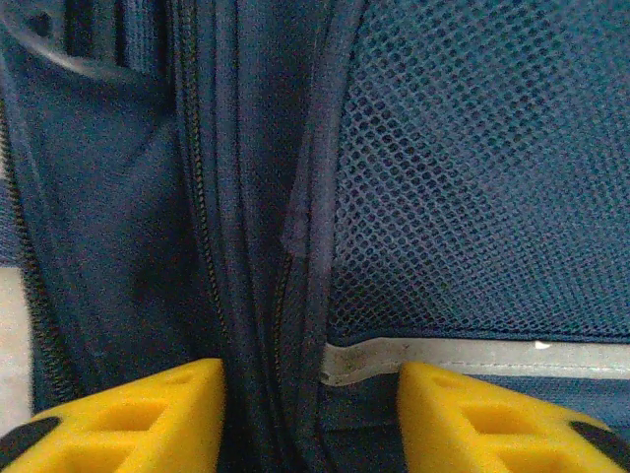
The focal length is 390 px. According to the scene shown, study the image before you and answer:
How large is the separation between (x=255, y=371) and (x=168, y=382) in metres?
0.026

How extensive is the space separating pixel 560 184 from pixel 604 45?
1.01 inches

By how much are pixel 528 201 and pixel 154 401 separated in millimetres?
84

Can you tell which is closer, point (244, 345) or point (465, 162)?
point (465, 162)

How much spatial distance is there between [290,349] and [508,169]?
0.062 metres

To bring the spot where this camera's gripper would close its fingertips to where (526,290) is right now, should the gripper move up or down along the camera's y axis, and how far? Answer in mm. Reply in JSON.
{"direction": "up", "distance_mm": 23}

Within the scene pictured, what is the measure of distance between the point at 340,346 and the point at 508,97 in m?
0.062

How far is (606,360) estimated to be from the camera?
0.097 m

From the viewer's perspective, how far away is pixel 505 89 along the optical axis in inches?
2.78

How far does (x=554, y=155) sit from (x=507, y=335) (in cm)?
4.3

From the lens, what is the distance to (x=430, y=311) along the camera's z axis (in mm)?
88

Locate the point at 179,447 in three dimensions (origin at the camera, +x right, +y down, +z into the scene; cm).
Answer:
(-2.2, 3.5, 6.5)

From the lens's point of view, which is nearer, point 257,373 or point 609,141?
point 609,141

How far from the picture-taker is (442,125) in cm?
7.2

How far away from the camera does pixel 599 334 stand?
0.317ft

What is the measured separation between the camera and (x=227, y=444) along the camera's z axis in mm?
109

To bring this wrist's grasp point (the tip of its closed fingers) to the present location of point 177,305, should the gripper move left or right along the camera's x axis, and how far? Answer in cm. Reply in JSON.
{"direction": "left", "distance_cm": 3.7}

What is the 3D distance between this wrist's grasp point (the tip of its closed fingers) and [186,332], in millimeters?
38

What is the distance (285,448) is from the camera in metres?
0.106

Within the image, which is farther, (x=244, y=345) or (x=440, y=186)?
(x=244, y=345)

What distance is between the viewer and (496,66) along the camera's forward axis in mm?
69

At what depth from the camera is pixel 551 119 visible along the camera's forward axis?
0.074m

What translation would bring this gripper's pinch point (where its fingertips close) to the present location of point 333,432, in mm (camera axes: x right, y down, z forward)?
(6, 17, 9)

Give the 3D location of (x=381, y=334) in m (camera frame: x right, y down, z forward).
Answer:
(0.017, 0.022, 0.092)

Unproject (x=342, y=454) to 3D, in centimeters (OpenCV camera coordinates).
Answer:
(0.9, 5.9, 10.5)
